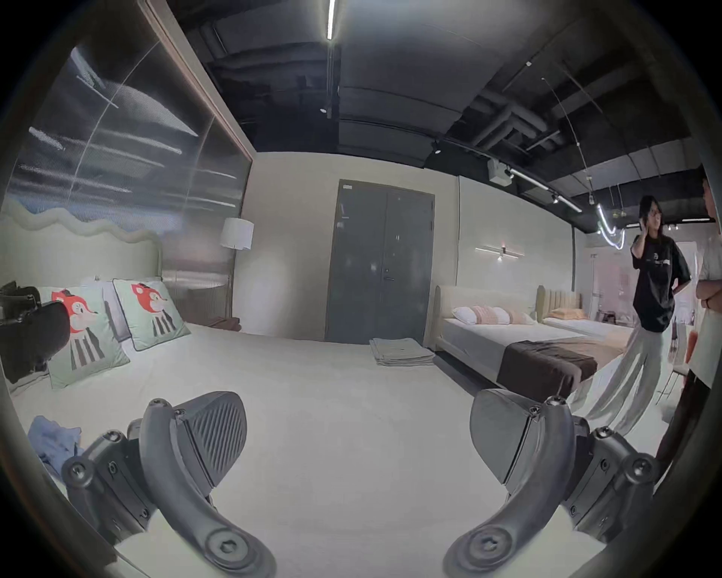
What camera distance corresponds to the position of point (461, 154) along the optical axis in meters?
3.02

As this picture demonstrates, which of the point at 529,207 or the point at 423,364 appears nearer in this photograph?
the point at 423,364

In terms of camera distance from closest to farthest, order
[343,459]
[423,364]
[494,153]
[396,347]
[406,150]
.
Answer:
[343,459] < [423,364] < [396,347] < [406,150] < [494,153]

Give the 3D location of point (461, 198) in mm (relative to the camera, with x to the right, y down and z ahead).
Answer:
(1615, -1475, 3003)

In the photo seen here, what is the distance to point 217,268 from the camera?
2214 mm

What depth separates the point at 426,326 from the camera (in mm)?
3064

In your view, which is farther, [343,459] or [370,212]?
[370,212]

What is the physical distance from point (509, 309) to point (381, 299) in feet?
6.86

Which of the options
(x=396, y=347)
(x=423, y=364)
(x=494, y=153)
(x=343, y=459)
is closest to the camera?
(x=343, y=459)

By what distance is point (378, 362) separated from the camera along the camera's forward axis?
101.6 centimetres

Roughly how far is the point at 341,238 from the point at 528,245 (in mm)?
3464

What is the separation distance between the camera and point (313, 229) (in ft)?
9.23

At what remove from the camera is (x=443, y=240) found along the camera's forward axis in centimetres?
302.7

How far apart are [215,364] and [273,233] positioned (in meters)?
2.36

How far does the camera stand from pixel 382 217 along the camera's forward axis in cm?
291.6

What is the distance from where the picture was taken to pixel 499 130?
7.402 ft

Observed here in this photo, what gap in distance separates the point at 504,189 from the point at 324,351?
13.736ft

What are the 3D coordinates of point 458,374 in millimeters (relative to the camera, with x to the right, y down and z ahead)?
(1116, 967, 2152)

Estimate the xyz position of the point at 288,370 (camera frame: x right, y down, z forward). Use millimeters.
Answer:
(-309, 341, 838)

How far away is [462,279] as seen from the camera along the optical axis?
306.0 cm

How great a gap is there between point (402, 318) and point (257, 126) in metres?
3.93

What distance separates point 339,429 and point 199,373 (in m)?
0.59
